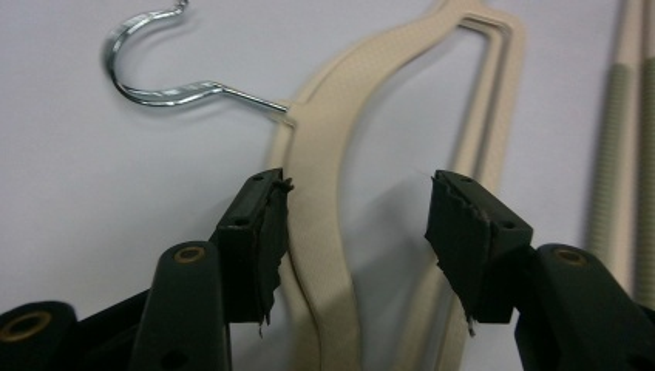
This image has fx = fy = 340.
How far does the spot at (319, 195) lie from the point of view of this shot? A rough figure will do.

Maybe 0.11 meters.

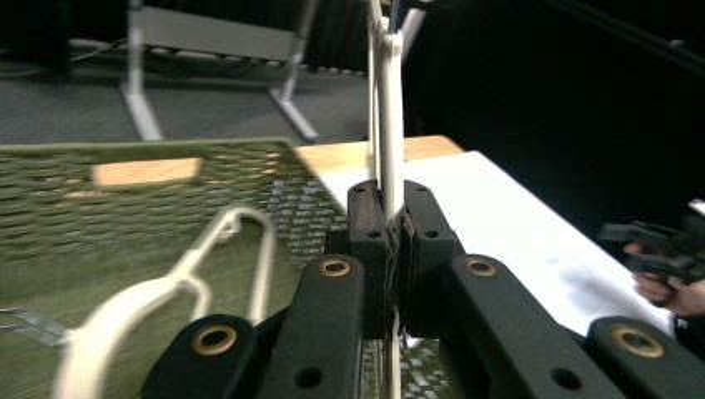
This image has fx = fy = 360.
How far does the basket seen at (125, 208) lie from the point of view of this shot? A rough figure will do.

Maybe 0.32 meters.

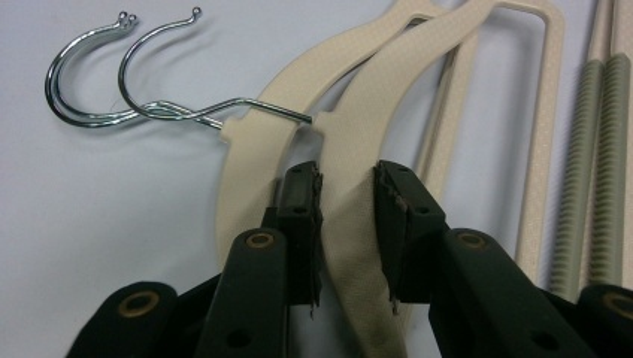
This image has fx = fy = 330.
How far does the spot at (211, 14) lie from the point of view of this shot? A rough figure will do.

Maybe 0.14 meters.

